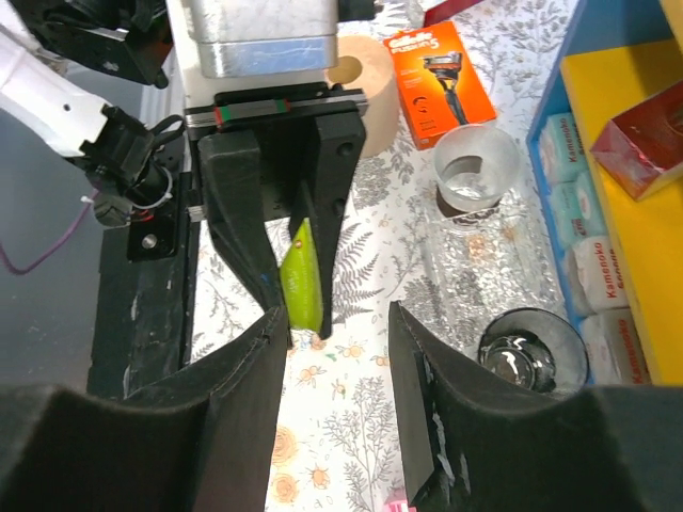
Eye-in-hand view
Which lies nearer to the arm's fingertips, the dark cup located at (531, 353) or the tray located at (475, 256)? The dark cup
